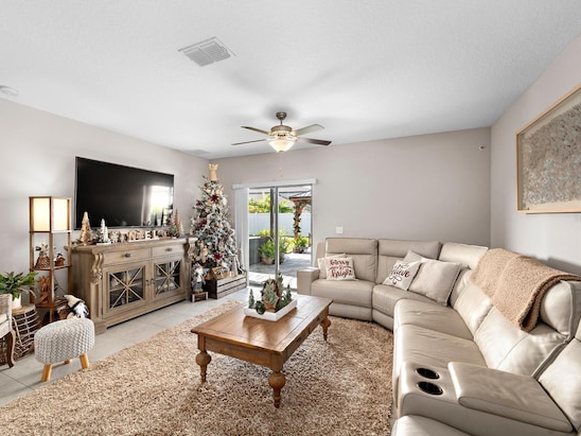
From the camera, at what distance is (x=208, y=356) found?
2.18 m

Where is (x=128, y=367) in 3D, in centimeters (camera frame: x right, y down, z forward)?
(-144, 133, 237)

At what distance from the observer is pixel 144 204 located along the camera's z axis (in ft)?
13.6

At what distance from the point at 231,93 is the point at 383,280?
3.01m

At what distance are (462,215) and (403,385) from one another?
11.0ft

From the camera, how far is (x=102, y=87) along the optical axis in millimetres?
2485

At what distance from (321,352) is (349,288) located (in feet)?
3.47

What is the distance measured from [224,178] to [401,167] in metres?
3.35

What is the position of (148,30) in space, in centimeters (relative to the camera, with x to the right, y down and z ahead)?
(-92, -122, 174)

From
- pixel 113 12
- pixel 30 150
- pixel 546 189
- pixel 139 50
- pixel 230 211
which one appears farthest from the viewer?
pixel 230 211

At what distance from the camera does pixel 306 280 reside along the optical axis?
151 inches

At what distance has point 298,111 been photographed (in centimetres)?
315

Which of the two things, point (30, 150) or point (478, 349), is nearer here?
point (478, 349)

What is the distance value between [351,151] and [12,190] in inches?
177

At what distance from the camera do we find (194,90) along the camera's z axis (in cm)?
259

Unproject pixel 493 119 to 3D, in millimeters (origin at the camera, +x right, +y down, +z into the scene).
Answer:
(2512, -1228, 3592)

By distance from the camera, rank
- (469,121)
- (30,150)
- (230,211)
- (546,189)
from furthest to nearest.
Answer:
(230,211)
(469,121)
(30,150)
(546,189)

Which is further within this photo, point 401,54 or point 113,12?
point 401,54

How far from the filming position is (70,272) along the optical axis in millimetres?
3115

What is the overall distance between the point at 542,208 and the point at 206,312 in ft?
12.7

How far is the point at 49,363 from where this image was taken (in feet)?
6.96

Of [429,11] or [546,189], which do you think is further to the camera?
[546,189]

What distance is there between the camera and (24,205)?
290 centimetres
